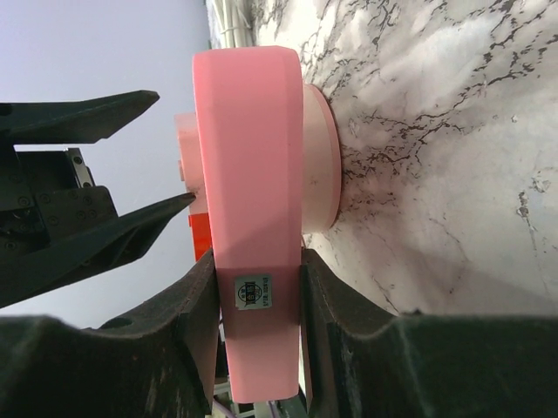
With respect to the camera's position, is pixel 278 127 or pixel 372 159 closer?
pixel 278 127

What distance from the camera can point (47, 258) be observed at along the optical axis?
0.19 m

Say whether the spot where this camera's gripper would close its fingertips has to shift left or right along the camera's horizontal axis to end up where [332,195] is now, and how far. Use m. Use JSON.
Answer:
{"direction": "right", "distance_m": 0.036}

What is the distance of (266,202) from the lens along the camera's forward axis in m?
0.11

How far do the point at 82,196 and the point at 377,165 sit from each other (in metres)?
0.20

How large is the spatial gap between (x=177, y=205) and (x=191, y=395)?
136 millimetres

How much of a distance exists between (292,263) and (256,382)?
0.198 feet

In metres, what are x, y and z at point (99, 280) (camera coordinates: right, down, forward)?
(-0.423, 0.162, 0.788)

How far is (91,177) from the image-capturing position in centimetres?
25.3

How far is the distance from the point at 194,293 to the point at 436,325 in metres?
0.07

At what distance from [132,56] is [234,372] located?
2.552 ft

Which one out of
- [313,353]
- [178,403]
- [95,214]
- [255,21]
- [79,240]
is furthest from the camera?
[255,21]

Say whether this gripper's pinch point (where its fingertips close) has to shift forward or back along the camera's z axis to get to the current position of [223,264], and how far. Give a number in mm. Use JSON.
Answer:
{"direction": "back", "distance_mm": 31}

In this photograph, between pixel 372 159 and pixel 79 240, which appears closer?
pixel 372 159

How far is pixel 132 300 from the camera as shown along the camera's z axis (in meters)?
0.81

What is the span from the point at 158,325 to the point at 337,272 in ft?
0.56

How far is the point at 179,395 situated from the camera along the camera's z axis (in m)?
0.07

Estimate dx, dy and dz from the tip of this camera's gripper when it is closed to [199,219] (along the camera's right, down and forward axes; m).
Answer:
(-0.090, -0.011, 0.250)

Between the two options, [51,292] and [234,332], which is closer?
[234,332]

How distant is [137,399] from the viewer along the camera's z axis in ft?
0.19

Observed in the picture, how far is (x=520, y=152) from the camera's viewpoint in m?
0.09

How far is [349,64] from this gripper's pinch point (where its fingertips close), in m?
0.10

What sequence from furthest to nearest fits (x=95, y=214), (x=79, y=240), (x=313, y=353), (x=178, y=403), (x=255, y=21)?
(x=255, y=21), (x=95, y=214), (x=79, y=240), (x=313, y=353), (x=178, y=403)

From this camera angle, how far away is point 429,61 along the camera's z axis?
0.12 metres

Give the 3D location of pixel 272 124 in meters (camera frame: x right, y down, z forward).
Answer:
(-0.003, -0.026, 0.102)

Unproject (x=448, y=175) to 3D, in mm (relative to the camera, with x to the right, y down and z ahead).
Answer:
(58, -12, 117)

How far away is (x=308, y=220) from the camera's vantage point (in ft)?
0.71
